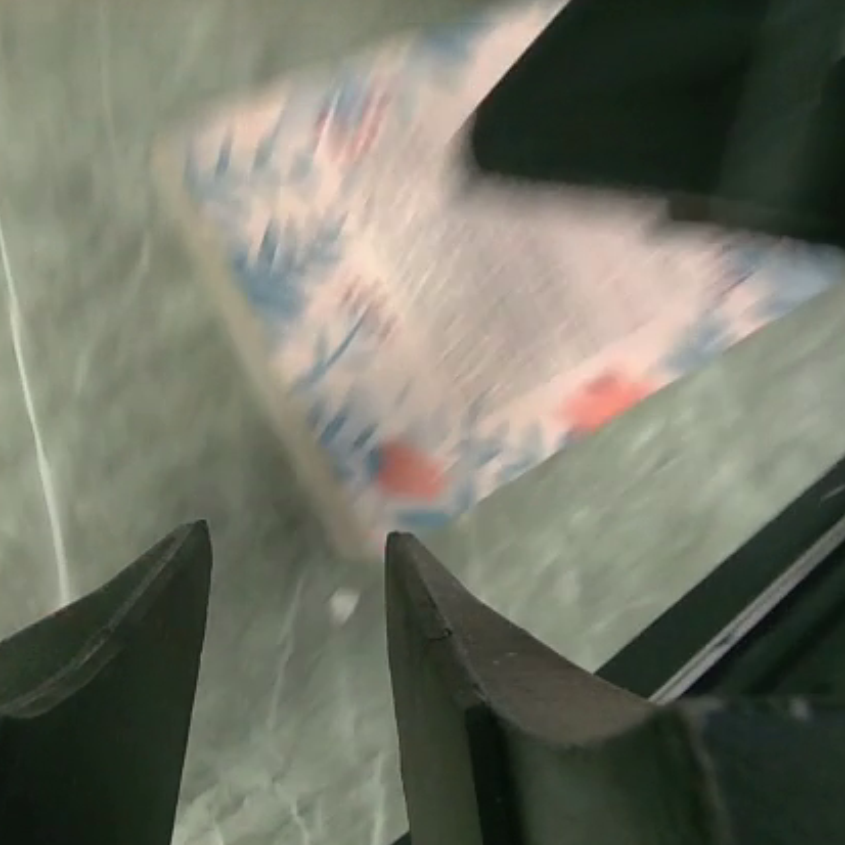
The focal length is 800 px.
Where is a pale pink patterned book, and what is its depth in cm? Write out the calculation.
Position in the image: (436, 326)
Edges: (378, 51), (602, 425)
Size in the image = sqrt((602 - 378)^2 + (425 - 51)^2) = 436 px
Actual size ≈ 12.9 cm
Depth = focal length * actual size / size in the image = 800 * 12.9 / 436 = 23.7 cm
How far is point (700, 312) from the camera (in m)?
0.26
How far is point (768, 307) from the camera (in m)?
0.27
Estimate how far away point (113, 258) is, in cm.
22.5
